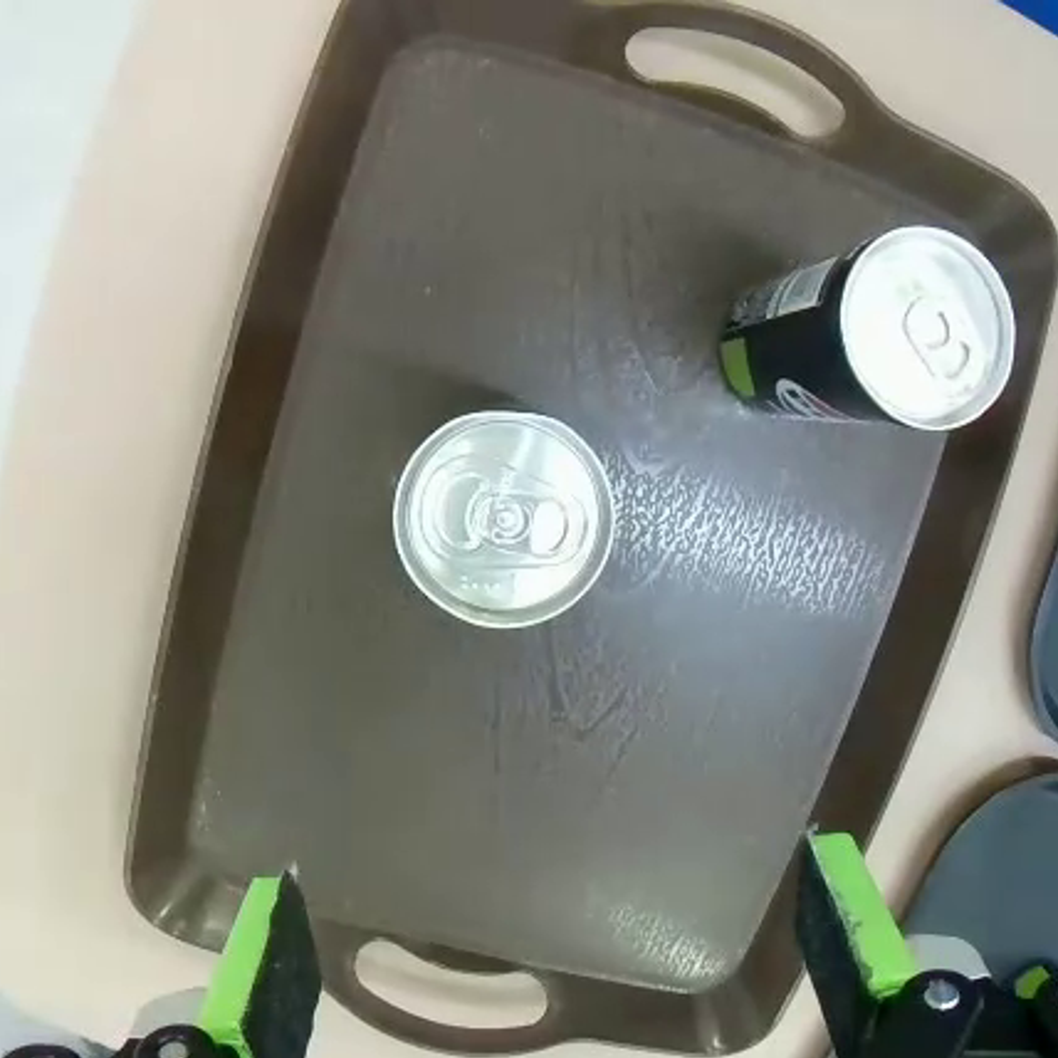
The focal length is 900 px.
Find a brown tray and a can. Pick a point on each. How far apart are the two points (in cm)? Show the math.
Brown tray: at (512, 223), depth ≈ 30.1 cm
Can: at (505, 495), depth ≈ 20.7 cm
Gap in the image plane ≈ 11.1 cm
Depth gap = 30.1 - 20.7 = 9.4 cm
Straight-line distance = sqrt(gap in the image plane^2 + depth gap^2) = sqrt(11.1^2 + 9.4^2) = 14.5 cm
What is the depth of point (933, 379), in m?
0.20
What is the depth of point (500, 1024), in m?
0.36
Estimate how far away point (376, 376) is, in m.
0.31
